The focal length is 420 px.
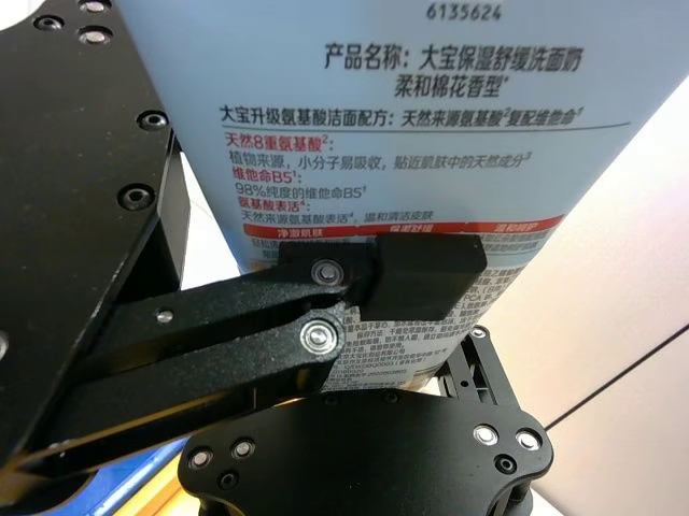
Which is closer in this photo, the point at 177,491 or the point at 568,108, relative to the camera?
the point at 568,108

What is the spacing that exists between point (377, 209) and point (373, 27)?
0.032m

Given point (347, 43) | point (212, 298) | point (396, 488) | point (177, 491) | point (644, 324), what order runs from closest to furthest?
point (347, 43) < point (212, 298) < point (396, 488) < point (177, 491) < point (644, 324)

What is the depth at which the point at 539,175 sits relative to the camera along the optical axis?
7.1cm

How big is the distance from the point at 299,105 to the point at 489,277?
0.056 metres

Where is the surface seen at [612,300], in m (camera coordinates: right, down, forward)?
(0.254, 0.042, 0.401)

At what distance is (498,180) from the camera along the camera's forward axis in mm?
72

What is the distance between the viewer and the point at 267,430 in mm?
111

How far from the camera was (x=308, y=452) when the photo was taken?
10.6cm

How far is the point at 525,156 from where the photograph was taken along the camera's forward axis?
0.068m

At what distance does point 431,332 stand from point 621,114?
0.206 ft

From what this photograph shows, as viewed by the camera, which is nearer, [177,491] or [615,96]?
[615,96]

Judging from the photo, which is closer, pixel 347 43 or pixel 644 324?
pixel 347 43

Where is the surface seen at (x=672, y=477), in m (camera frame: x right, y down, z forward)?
(0.349, 0.237, 0.450)

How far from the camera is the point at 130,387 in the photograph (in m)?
0.061

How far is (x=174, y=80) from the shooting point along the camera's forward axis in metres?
0.059

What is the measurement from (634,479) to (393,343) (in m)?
0.529

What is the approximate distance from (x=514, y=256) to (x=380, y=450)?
0.193 feet

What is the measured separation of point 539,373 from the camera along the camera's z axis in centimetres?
46.6

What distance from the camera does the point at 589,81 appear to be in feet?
0.191

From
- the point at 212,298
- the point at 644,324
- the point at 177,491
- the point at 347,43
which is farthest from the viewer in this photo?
the point at 644,324

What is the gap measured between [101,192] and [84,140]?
1.2 centimetres

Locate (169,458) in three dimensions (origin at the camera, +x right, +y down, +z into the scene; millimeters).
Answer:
(-122, 139, 289)
